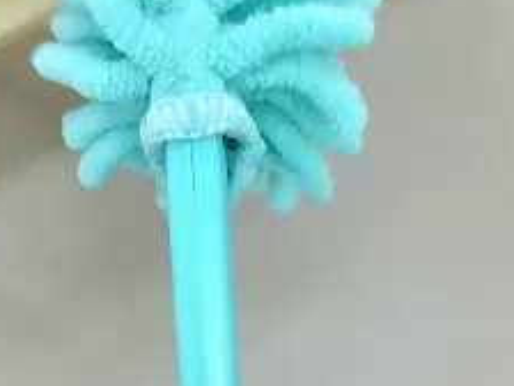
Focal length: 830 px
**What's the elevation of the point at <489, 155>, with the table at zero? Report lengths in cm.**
0.0

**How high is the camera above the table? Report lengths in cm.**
43.5

